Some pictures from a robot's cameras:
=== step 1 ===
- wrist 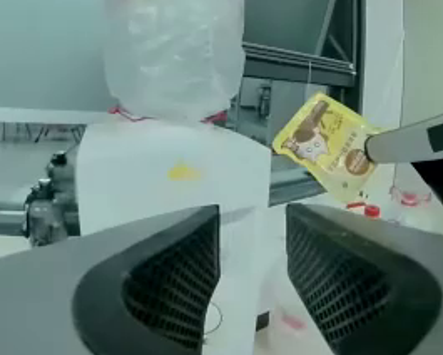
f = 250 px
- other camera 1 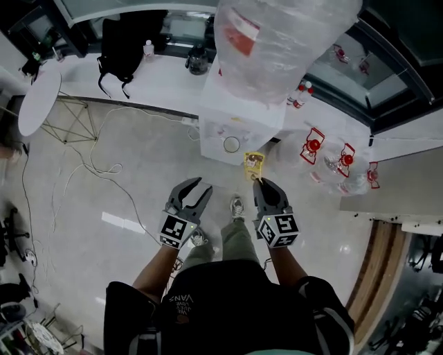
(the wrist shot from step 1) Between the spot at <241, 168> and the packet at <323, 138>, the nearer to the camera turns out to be the packet at <323, 138>.
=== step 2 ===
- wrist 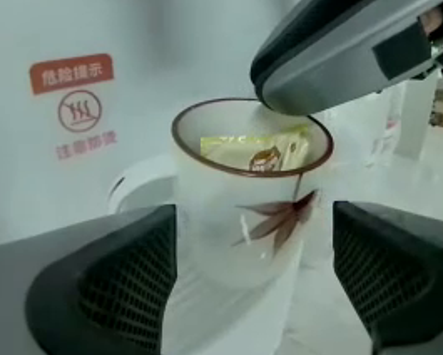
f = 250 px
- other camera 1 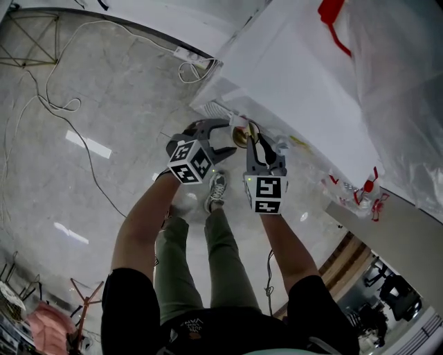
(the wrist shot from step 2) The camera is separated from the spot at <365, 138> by 0.587 m.
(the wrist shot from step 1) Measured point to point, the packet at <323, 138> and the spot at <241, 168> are 0.220 m apart.
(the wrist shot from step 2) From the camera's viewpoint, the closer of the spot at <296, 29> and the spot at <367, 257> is the spot at <367, 257>.
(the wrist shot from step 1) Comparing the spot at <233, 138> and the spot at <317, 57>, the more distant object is the spot at <317, 57>.
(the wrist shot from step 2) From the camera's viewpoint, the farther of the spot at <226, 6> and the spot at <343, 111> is the spot at <343, 111>.
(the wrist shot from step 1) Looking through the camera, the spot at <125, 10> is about 0.317 m away.
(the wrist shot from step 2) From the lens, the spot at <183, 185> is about 0.115 m away.
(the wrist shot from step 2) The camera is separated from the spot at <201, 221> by 0.117 m.
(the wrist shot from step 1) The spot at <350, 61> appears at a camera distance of 1.309 m.
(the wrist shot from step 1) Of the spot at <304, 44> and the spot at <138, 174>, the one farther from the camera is the spot at <304, 44>.
